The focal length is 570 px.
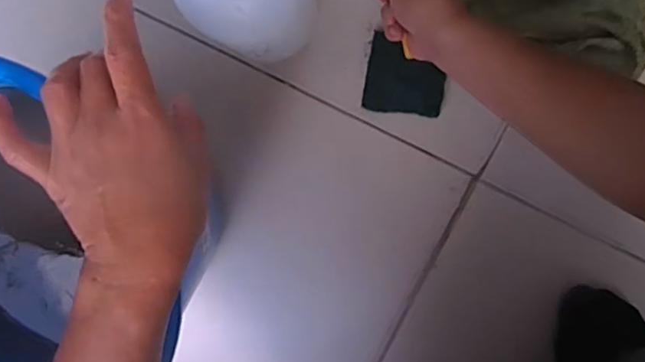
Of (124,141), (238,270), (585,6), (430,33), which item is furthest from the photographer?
(238,270)

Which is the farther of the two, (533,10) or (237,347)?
(237,347)

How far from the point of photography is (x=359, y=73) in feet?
1.800

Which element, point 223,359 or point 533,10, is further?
point 223,359

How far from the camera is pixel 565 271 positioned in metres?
0.557

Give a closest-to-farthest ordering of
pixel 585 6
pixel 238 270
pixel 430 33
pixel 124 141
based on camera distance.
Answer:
1. pixel 124 141
2. pixel 430 33
3. pixel 585 6
4. pixel 238 270

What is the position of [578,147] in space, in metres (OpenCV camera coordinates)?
(0.174, -0.023, 0.382)

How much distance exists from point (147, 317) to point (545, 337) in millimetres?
442

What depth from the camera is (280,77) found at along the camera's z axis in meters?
0.549

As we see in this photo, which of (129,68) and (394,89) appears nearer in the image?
(129,68)

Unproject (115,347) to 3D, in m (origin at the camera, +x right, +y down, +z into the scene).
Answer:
(-0.100, 0.080, 0.274)

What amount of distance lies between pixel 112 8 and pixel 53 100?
0.056 meters

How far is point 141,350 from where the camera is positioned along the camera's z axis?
27.8cm

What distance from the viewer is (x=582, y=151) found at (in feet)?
1.249

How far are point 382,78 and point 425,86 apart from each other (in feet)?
0.137

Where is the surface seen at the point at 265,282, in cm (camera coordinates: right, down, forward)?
(-6.1, 10.9, 60.5)

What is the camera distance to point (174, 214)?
0.944ft

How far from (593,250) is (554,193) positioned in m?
0.066

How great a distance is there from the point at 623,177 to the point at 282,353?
39.4 centimetres

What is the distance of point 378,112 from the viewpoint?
552mm

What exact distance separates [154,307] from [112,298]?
2.0 cm

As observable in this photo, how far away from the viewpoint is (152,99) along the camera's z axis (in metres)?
0.290

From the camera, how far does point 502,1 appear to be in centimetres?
51.4
